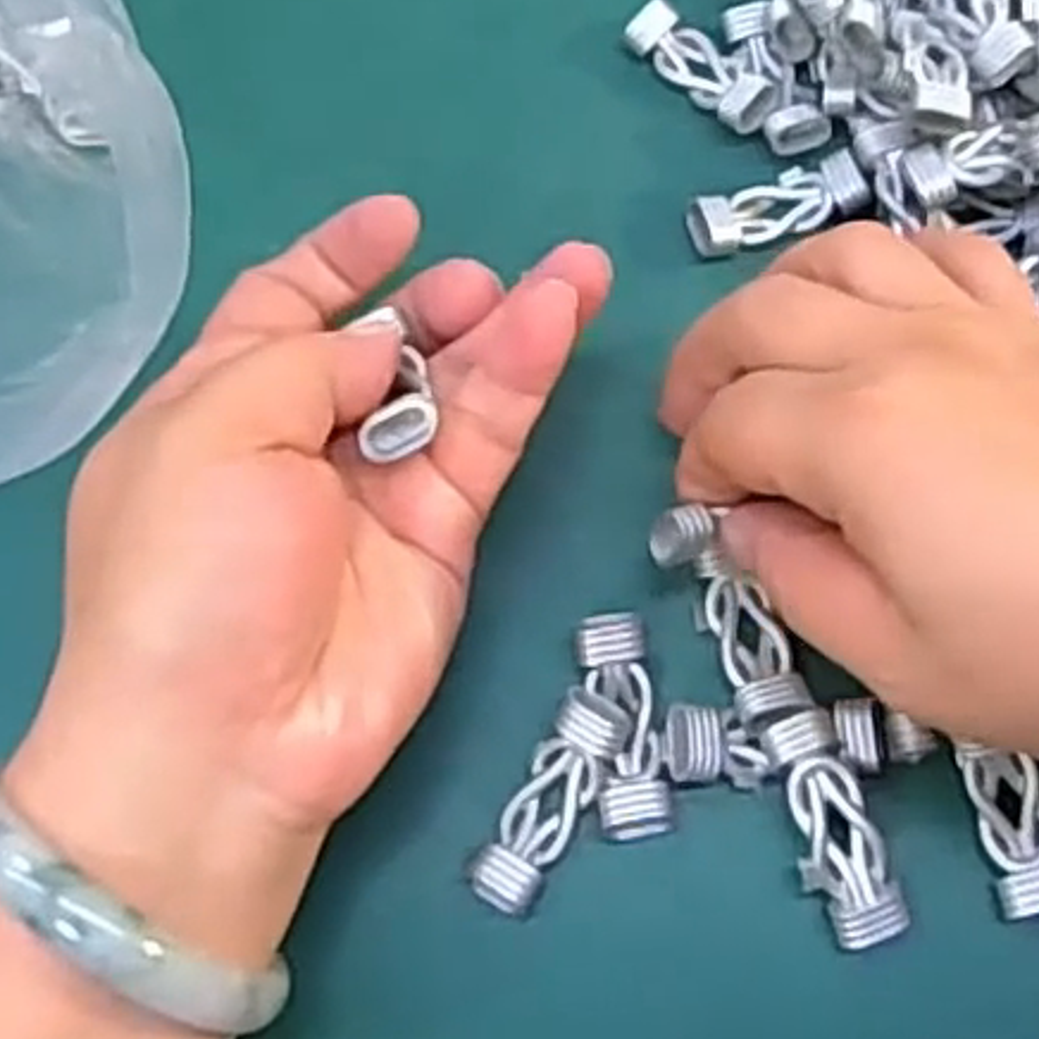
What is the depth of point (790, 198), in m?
0.34
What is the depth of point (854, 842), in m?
0.28
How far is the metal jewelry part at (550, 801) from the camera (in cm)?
29.0
